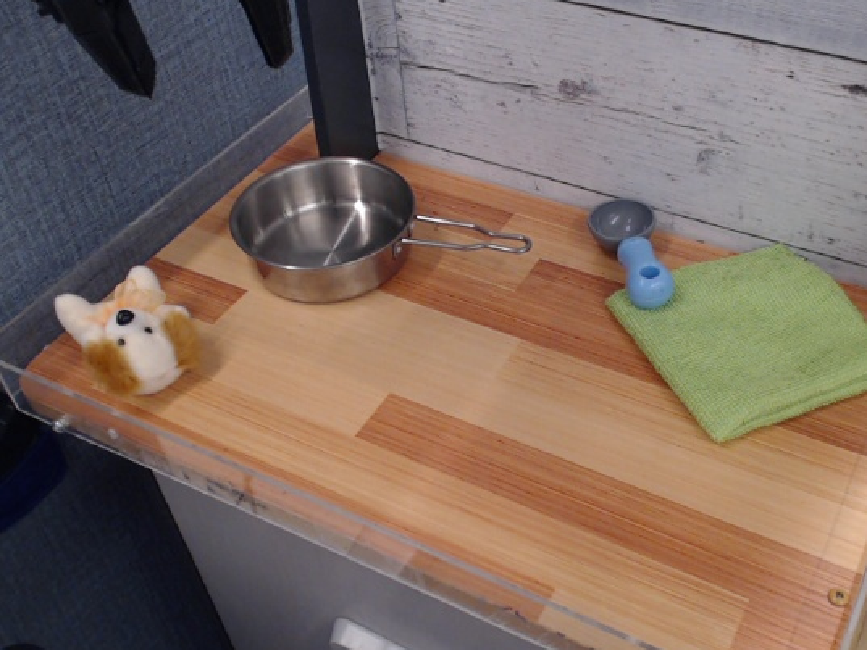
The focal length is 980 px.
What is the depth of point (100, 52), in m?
0.36
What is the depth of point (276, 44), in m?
0.38
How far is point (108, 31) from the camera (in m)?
0.36
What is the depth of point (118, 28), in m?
0.37
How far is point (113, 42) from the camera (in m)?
0.36
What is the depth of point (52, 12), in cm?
35.9
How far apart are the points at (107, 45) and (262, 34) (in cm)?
5.6
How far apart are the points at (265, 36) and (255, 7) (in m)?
0.01
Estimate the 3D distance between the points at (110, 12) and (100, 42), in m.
0.01
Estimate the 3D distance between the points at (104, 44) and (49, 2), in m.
0.02
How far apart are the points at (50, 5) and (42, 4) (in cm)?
0.3
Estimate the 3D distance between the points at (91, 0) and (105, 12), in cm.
0.9
